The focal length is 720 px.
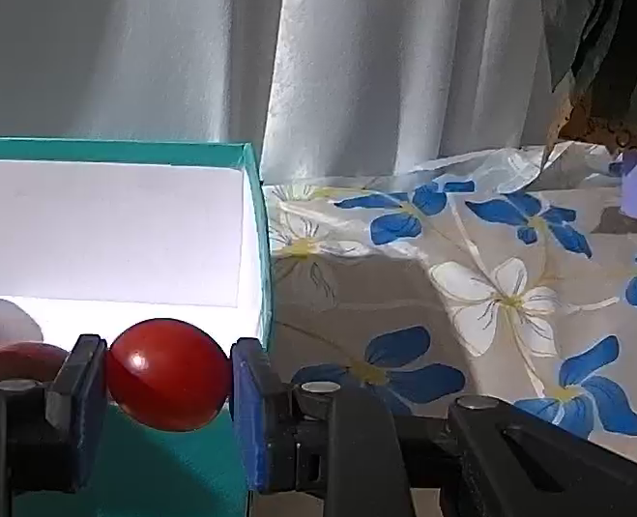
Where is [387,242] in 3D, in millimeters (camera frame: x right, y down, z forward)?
(50, -11, 519)

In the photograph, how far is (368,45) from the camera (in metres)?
0.542

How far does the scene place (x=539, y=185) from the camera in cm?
62.1

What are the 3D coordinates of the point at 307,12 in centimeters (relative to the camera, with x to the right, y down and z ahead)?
(-0.4, -18.3, 52.0)

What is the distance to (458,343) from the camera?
0.430m

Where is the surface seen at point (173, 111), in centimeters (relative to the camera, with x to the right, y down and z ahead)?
(-11.1, -11.3, 54.1)

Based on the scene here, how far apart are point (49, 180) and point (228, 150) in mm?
104

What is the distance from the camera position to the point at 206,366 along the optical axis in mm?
132

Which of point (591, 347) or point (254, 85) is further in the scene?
point (254, 85)

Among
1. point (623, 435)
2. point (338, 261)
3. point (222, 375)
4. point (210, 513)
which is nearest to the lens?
point (222, 375)

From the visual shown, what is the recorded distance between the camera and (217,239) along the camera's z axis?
415mm

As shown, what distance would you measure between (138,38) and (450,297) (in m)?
0.290

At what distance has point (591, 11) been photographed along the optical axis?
1.184 ft

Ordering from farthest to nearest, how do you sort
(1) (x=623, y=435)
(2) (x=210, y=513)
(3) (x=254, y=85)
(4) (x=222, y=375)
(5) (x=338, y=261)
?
1. (3) (x=254, y=85)
2. (5) (x=338, y=261)
3. (1) (x=623, y=435)
4. (2) (x=210, y=513)
5. (4) (x=222, y=375)

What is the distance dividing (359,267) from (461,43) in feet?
0.706

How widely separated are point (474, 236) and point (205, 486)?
357mm

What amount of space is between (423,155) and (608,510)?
0.561 meters

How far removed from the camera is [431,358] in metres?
0.416

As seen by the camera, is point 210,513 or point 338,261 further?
point 338,261

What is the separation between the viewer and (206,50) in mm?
518

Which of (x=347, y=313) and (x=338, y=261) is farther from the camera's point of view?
(x=338, y=261)

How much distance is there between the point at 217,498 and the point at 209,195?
202mm

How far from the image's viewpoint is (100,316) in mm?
418
